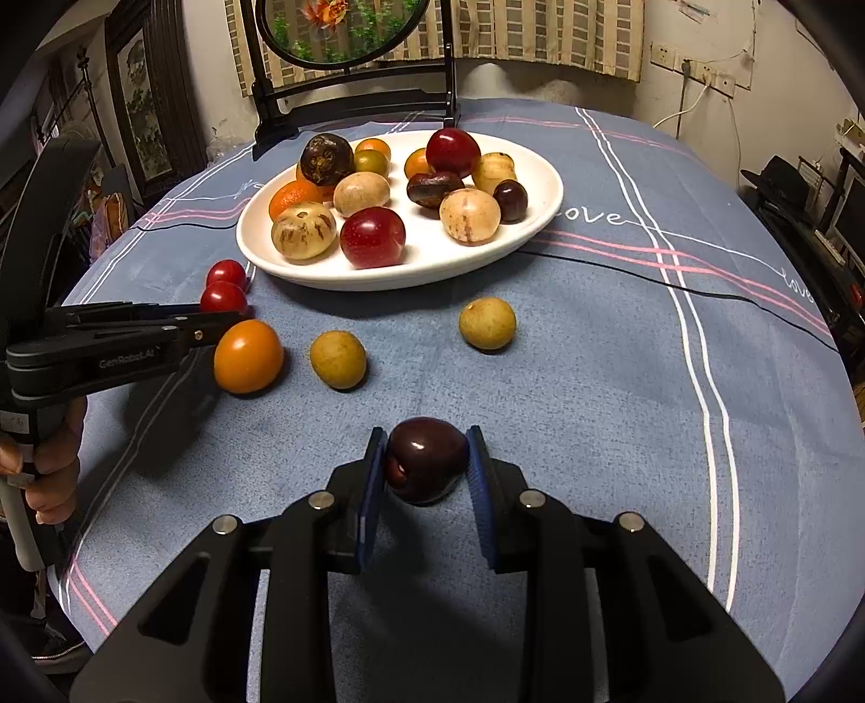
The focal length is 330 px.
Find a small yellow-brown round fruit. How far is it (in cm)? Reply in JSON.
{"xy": [338, 357], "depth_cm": 14.1}
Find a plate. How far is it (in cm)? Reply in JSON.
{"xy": [433, 245], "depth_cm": 21.2}
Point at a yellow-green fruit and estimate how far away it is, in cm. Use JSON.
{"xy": [367, 159], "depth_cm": 24.7}
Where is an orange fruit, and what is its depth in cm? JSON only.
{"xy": [250, 355], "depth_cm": 13.8}
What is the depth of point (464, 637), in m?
0.085
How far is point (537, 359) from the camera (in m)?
0.155
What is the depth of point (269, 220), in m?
0.241
